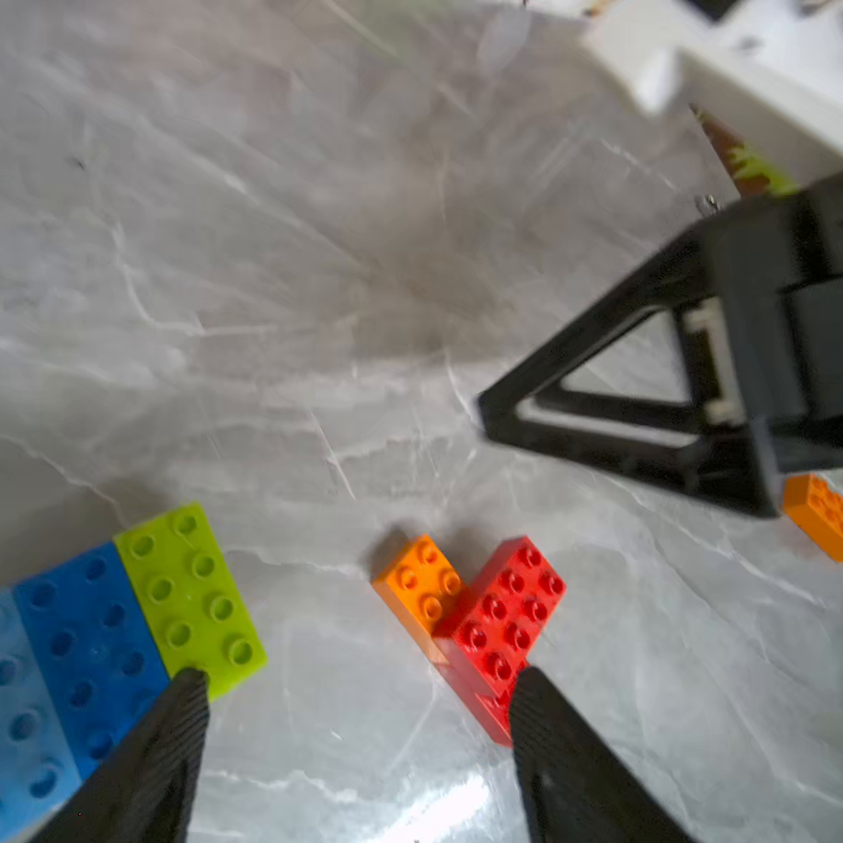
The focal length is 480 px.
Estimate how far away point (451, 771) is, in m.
0.227
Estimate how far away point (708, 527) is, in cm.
34.7
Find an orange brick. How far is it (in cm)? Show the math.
Location: (416, 586)
Endpoints: (402, 623), (460, 578)
Size in the image = sqrt((460 - 402)^2 + (623 - 578)^2) = 73 px
Physical size ≈ 3.5 cm
Distance = focal length * physical size / size in the image = 480 * 3.5 / 73 = 23.0 cm
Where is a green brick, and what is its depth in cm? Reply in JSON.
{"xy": [206, 637], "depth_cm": 17.3}
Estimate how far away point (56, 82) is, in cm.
26.9
